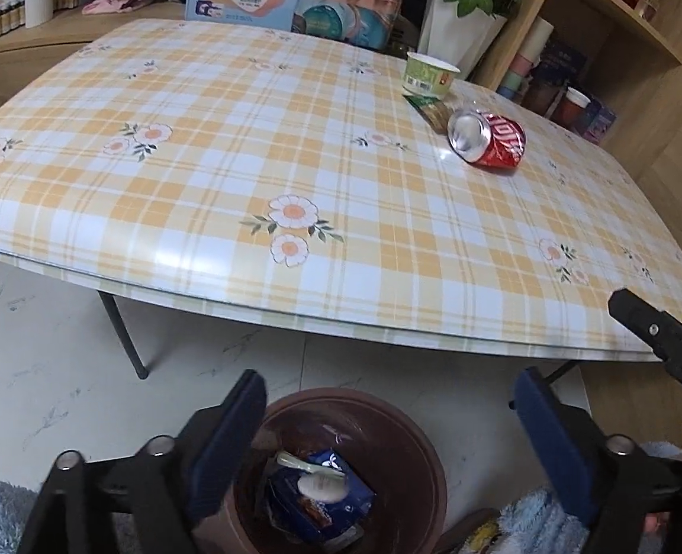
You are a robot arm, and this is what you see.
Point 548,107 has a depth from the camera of 721 millimeters.
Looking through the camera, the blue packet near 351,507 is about 508 millimeters away.
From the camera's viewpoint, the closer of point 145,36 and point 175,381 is point 145,36.
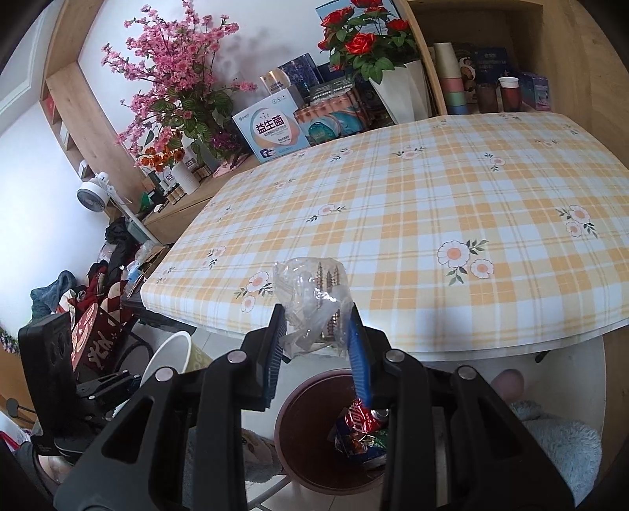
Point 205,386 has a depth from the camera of 62 millimeters.
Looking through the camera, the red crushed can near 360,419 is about 476 millimeters away.
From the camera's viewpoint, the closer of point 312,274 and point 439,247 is point 312,274.
